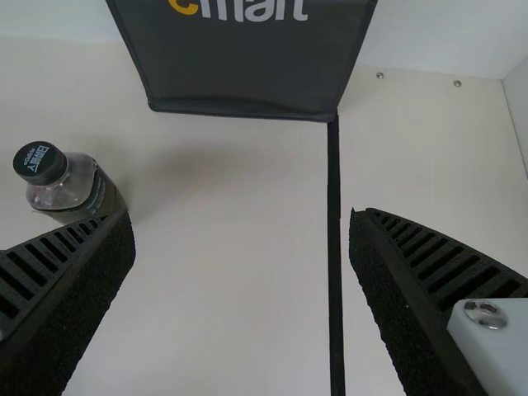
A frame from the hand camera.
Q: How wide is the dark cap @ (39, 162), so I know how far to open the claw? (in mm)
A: 42 mm
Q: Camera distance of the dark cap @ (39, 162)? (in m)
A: 0.292 m
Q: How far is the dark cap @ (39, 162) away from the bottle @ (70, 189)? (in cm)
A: 3.9 cm
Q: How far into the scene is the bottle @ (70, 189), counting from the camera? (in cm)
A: 32.1 cm
